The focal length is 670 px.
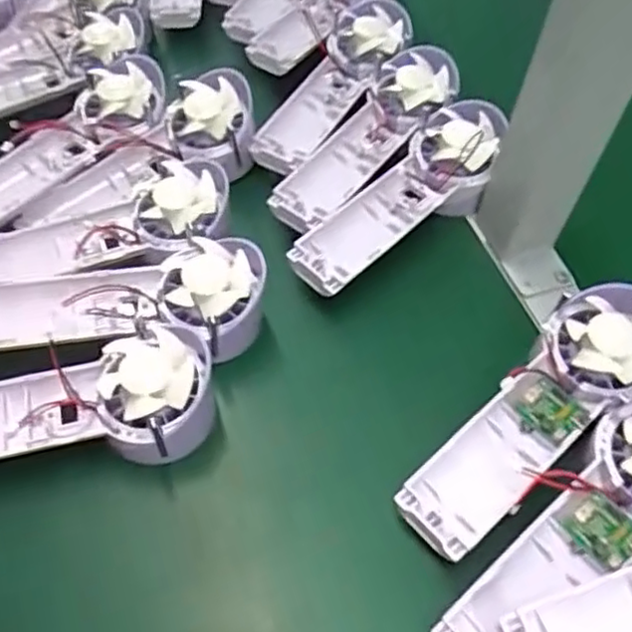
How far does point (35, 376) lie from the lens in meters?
0.352

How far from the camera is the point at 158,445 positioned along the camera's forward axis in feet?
1.114

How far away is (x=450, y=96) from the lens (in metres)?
0.468

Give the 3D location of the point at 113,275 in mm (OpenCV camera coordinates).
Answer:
(-115, -23, 381)

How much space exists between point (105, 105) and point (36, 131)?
50 mm

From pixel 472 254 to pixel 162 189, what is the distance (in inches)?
9.26

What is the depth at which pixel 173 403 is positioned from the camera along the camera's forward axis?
0.337 metres

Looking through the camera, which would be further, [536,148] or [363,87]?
[363,87]

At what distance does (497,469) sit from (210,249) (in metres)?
0.196

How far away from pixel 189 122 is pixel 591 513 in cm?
33.6

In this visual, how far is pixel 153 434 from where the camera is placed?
33.0 centimetres

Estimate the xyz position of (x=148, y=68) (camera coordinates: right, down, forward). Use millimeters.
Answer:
(-115, -170, 458)

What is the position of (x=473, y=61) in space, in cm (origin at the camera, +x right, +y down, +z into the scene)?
(28.0, -45.4, 119.5)

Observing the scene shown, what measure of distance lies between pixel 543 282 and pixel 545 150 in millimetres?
93

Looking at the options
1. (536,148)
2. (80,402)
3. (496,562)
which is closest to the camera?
(496,562)

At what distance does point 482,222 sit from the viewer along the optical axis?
1.513ft

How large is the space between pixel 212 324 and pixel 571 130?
0.227 meters

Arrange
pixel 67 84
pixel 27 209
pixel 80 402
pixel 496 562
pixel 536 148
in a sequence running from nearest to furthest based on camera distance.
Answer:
1. pixel 496 562
2. pixel 80 402
3. pixel 536 148
4. pixel 27 209
5. pixel 67 84

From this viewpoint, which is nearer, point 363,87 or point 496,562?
point 496,562

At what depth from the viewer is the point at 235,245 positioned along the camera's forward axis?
0.385 metres

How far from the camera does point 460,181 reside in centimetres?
44.2

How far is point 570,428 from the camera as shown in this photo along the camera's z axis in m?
0.346
